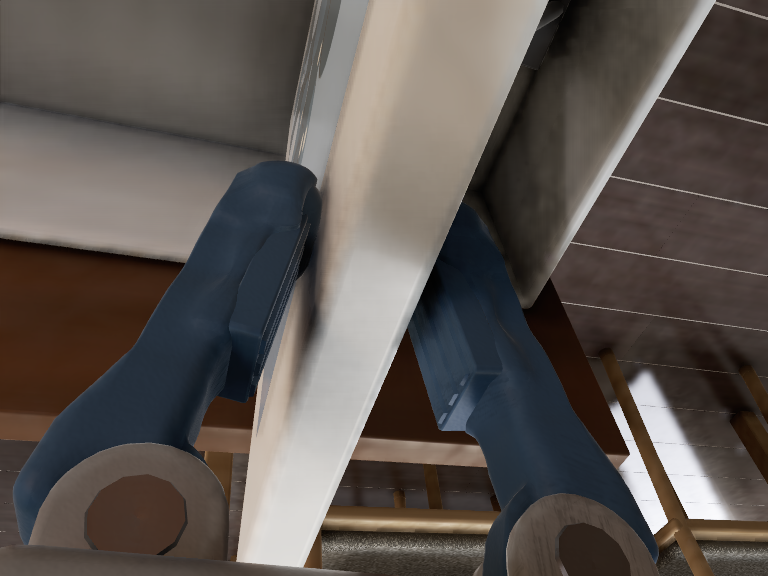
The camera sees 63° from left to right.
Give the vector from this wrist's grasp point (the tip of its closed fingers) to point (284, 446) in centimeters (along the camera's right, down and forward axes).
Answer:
(-1.4, 4.2, -0.2)

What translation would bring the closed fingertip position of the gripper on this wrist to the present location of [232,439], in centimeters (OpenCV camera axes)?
(-5.4, 7.0, 12.3)

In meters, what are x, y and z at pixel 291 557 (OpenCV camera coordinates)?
(-0.022, 0.064, 0.149)

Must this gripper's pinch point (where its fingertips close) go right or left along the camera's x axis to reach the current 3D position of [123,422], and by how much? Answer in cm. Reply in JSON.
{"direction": "left", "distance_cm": 2.4}

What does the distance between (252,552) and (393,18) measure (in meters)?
0.123

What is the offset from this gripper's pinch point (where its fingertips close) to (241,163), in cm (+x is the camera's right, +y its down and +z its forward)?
(-7.6, -5.9, 23.7)

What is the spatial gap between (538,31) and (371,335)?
10.19 inches

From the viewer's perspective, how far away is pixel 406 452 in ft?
0.872

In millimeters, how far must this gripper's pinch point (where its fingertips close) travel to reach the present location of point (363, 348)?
29

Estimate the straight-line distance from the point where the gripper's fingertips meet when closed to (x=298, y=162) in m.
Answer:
0.085

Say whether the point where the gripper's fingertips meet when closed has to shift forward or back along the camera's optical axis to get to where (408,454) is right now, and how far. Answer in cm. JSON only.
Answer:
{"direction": "forward", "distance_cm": 14.5}

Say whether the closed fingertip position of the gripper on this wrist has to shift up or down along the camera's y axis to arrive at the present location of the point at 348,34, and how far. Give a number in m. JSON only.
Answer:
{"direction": "up", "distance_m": 0.036}

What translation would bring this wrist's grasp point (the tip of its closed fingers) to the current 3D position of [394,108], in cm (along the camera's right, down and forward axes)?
(0.7, -1.0, -4.7)

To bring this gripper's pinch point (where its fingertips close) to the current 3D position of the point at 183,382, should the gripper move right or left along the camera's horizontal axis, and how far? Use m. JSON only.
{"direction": "left", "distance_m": 0.019}

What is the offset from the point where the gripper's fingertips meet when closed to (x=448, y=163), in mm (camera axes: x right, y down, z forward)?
(14, -5, -41)

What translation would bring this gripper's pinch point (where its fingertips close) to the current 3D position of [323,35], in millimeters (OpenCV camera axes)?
(-13, -64, 67)

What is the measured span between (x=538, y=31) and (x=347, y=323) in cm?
26.1

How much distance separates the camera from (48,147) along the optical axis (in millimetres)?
321

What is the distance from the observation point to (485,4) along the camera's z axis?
68mm

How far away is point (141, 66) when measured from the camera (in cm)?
33.3
